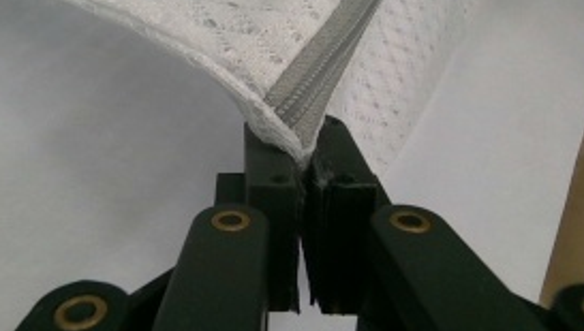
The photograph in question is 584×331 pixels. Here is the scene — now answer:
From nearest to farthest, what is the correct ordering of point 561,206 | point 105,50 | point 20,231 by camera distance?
point 20,231 → point 105,50 → point 561,206

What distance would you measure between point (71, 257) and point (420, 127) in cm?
12.6

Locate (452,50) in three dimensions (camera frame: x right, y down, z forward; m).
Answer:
(0.066, -0.048, 0.197)

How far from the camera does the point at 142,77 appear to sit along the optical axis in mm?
125

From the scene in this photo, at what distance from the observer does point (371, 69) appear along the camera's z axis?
0.16 m

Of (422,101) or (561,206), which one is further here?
(561,206)

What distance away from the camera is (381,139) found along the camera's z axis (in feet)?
0.52

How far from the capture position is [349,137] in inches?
3.68

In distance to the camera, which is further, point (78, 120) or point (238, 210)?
point (78, 120)

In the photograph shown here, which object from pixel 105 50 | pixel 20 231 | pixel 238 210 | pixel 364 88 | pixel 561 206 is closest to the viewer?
pixel 238 210

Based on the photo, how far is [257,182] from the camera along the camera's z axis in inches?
3.11

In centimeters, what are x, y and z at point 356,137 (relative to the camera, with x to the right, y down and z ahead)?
(2.0, -0.9, 15.0)

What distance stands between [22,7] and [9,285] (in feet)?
0.23

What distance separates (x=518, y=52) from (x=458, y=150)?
2.87 inches

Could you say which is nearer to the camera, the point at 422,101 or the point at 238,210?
the point at 238,210

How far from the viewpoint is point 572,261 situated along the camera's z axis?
20.9 centimetres

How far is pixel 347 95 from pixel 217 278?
0.10 m

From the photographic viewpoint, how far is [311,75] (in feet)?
0.34

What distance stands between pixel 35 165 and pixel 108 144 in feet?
0.06

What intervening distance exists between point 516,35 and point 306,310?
6.68 inches

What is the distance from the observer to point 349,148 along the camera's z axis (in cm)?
8.9

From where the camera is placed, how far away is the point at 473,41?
207 millimetres

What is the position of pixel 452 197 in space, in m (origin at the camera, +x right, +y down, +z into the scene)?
(0.057, 0.011, 0.173)
